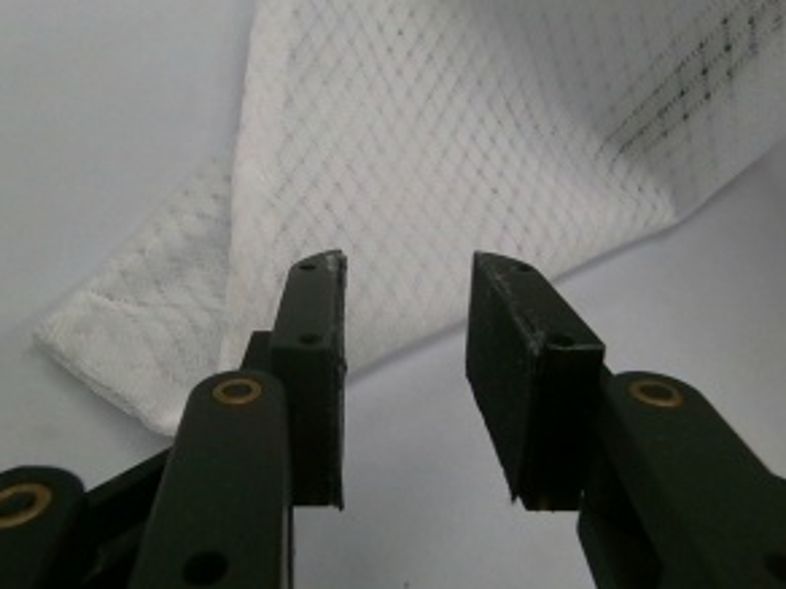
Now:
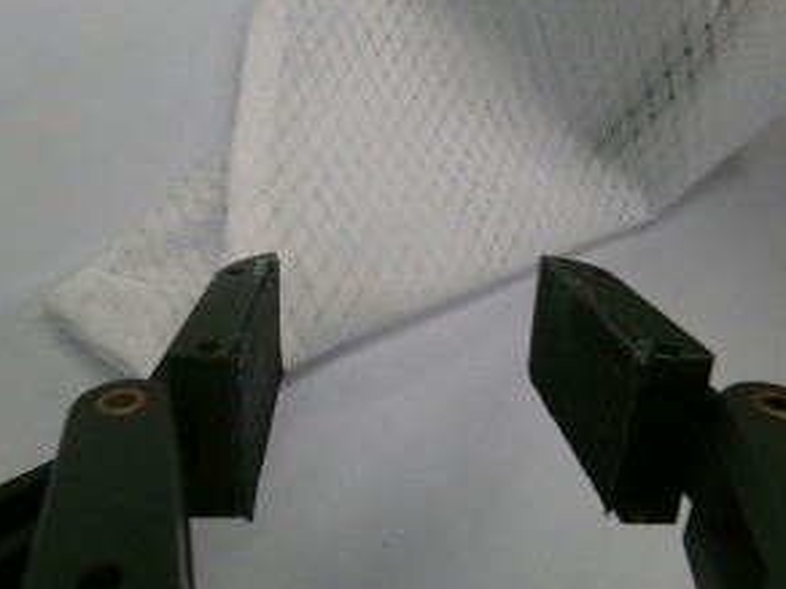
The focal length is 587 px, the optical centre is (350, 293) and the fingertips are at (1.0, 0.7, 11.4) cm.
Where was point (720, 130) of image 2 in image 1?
[756, 130]
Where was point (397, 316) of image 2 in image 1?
[414, 337]
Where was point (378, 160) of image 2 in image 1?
[391, 166]
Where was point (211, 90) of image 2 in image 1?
[212, 92]
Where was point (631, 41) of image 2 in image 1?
[665, 36]
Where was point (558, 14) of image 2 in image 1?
[586, 7]
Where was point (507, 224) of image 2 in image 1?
[529, 234]
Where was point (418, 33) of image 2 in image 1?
[433, 27]
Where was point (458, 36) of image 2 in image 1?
[477, 29]
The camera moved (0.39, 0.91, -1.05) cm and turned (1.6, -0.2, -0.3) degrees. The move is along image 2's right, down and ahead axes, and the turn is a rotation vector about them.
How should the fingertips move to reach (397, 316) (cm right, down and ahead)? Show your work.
Match in image 1: (414, 337)
Lens distortion: small
Corrected for the turn = (414, 337) rotated by (-1.6, 0.2, 0.3) degrees = (416, 354)
Shift in y = 354 - 316 = 38 px
Pixels from centre = 354 - 293 = 61 px
Depth = (focal length · move down - pixels from centre · move ahead) / shift = (587 · 0.91 - 61 · (-1.05)) / 38 = (534.17 - (-64.05)) / 38 = 598.22 / 38 = 15.7 cm
Right of the camera = (x - centre x) · depth / focal length = (397 - 350) · 15.7 / 587 = 1.3 cm
Down from the camera = (y - centre y) · depth / focal length = (316 - 293) · 15.7 / 587 = 0.6 cm
From the fingertips = (right, down, depth) - fingertips = (1.3, 0.6, 15.7) - (1.0, 0.7, 11.4) = (0.3, -0.1, 4.3) cm
Is that point where the fingertips would close? no
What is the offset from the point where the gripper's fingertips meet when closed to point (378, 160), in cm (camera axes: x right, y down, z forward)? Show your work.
Match in image 1: (391, 166)
Lens distortion: small
Corrected for the turn = (391, 166) rotated by (-1.6, 0.2, 0.3) degrees = (393, 183)
Shift in y = 183 - 160 = 23 px
Pixels from centre = 183 - 293 = -110 px
Depth = (focal length · move down - pixels from centre · move ahead) / shift = (587 · 0.91 - (-110) · (-1.05)) / 23 = (534.17 - 115.5) / 23 = 418.67 / 23 = 18.2 cm
Right of the camera = (x - centre x) · depth / focal length = (378 - 350) · 18.2 / 587 = 0.9 cm
Down from the camera = (y - centre y) · depth / focal length = (160 - 293) · 18.2 / 587 = -4.1 cm
From the fingertips = (right, down, depth) - fingertips = (0.9, -4.1, 18.2) - (1.0, 0.7, 11.4) = (-0.1, -4.8, 6.8) cm
Is that point where the fingertips would close? no
